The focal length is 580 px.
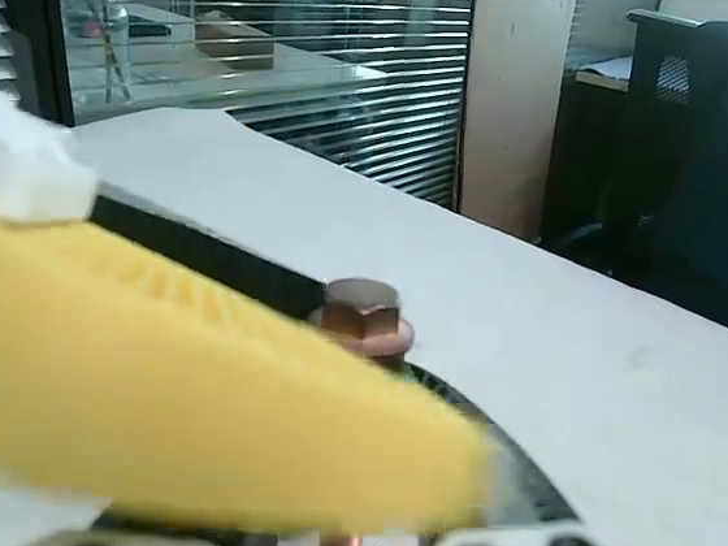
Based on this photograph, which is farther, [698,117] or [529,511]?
[698,117]

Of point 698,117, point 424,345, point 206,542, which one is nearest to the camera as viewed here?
point 206,542

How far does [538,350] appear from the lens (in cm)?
41.3

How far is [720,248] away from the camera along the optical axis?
57.3 cm

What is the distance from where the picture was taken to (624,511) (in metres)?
0.300

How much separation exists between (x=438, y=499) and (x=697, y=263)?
61.0 cm

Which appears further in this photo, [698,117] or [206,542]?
[698,117]

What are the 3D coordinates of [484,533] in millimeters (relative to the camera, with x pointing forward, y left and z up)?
(80, -16, -36)

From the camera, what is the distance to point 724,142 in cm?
54.5

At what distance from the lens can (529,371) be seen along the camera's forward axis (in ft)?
1.280

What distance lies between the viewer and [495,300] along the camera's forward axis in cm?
46.5

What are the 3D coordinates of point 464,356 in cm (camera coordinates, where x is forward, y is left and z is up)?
(39.4, -6.8, -5.7)

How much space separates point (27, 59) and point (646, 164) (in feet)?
2.555

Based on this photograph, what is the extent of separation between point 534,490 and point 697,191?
0.589 metres

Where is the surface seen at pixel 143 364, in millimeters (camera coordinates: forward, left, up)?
(72, 27, -11)

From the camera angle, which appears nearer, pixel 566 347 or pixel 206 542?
pixel 206 542

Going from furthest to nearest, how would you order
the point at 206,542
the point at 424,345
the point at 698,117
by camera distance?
1. the point at 698,117
2. the point at 424,345
3. the point at 206,542

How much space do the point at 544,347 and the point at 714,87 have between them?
334 millimetres

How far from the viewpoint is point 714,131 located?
21.89 inches

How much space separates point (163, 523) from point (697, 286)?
644 mm

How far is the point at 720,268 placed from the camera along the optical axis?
578 millimetres

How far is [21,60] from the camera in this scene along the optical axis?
0.757m
